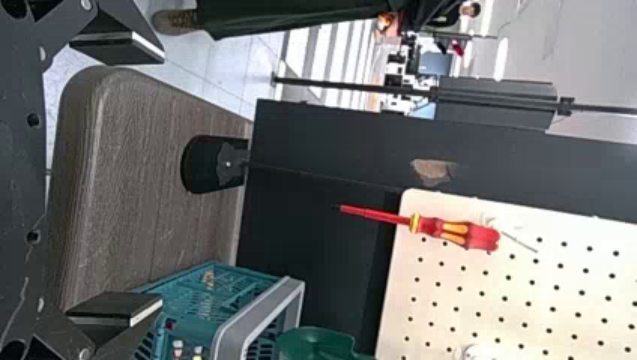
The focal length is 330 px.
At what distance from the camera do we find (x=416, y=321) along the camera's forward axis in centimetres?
46.4

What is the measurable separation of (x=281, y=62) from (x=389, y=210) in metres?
2.332

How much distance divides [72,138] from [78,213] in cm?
7.2

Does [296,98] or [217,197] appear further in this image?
[296,98]

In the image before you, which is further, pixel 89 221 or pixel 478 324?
pixel 478 324

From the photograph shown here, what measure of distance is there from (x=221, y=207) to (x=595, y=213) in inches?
22.31

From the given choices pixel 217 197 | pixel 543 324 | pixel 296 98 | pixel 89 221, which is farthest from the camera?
pixel 296 98

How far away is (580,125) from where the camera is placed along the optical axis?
10.933ft

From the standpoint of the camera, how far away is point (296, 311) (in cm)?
48.3

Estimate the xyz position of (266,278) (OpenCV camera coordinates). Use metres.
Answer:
(-0.079, 0.151, 0.493)

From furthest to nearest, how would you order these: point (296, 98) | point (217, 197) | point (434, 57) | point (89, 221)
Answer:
1. point (434, 57)
2. point (296, 98)
3. point (217, 197)
4. point (89, 221)

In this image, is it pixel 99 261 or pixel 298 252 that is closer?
pixel 99 261

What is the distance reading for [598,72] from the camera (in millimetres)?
3550

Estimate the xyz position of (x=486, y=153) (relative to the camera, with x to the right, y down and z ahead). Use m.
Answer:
(0.257, -0.039, 0.499)

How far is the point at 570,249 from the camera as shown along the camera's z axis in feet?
1.384

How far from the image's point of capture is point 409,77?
16.207 ft

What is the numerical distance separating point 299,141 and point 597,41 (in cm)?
453.8

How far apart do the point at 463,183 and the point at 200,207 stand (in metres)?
0.405

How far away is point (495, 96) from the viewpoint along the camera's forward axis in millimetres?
2150

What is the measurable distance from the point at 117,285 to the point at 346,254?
1.073 feet

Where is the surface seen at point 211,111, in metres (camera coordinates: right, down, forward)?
(-0.160, -0.100, 0.482)

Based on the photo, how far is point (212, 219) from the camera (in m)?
0.528

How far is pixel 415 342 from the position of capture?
1.523 feet
